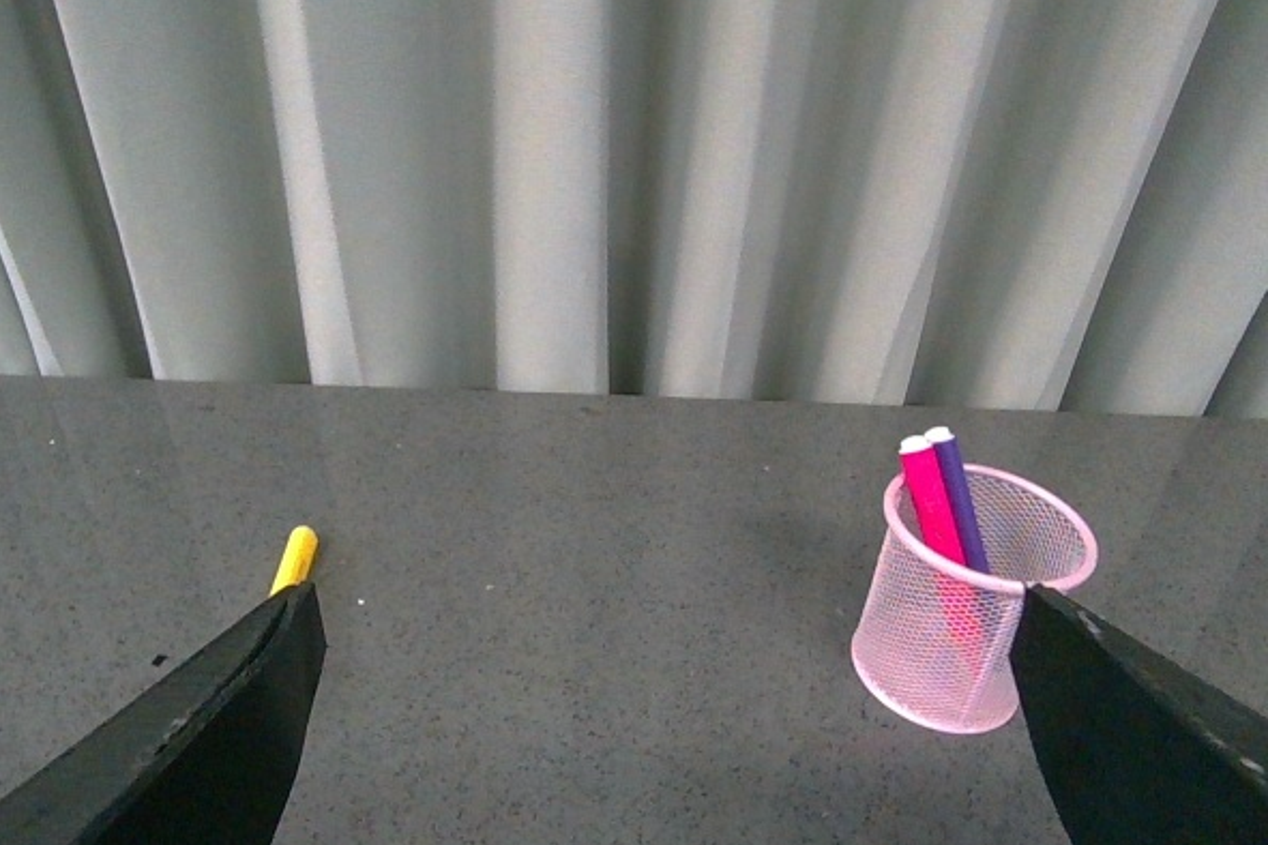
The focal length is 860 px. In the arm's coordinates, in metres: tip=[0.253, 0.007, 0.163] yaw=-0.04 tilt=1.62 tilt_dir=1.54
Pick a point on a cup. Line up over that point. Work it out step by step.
Cup: pixel (947, 631)
Spot straight below the gripper: below the image
Error right in the image ≈ 0.156 m
Error up in the image ≈ 0.211 m
Image right, in the arm's axes = (cos(yaw), sin(yaw)) = (cos(-0.04), sin(-0.04)) = (0.999, -0.040)
Image up, in the arm's axes = (-sin(yaw), cos(yaw)) = (0.040, 0.999)
Move = error right · image right + error up · image up = 0.156 · (0.999, -0.040) + 0.211 · (0.040, 0.999) = (0.164, 0.205) m
Target = tip + move = (0.253, 0.007) + (0.164, 0.205) = (0.417, 0.212) m
Length of the move = √(0.164² + 0.205²) = 0.263 m
Lined up before the move (within 0.02 m)? 0.263 ≥ 0.02, so no
